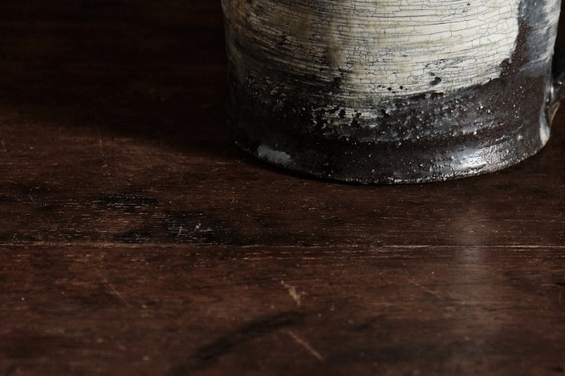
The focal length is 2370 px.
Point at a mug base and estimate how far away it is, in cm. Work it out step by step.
Location: (394, 158)
Edges: (245, 151), (539, 151)
Size in the image = 539 - 245 = 294 px
Actual size ~ 6.7 cm
Depth = focal length * actual size / size in the image = 2370 * 6.7 / 294 = 54.0 cm
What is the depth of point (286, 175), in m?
0.546
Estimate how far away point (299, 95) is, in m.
0.535
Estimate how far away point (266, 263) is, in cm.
51.0
